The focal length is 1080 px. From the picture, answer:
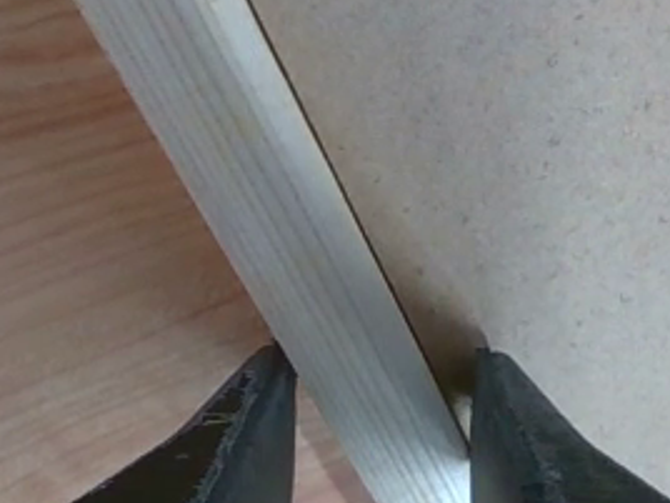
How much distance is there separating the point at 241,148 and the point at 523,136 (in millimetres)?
38

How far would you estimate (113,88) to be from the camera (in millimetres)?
129

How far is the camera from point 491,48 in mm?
134

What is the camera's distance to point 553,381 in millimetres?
165

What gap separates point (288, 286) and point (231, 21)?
3.6 cm

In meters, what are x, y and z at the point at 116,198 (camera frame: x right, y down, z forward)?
(-0.027, -0.007, 0.136)

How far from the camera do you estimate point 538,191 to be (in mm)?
146

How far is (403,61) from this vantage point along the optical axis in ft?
0.434

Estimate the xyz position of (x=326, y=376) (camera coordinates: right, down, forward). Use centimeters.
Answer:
(-0.1, 1.7, 15.0)

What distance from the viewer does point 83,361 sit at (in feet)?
0.483

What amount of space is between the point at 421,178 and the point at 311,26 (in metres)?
0.026

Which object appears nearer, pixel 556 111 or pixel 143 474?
pixel 143 474

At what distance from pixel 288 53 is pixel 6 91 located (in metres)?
0.033

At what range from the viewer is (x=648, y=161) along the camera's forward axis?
14.8cm

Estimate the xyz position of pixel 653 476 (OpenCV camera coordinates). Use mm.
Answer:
(54, 38, 180)

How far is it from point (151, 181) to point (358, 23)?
0.032 metres

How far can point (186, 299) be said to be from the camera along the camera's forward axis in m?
0.146

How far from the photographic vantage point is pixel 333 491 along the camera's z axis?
6.76 inches

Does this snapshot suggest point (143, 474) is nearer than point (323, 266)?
Yes

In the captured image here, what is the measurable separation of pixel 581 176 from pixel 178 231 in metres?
0.055
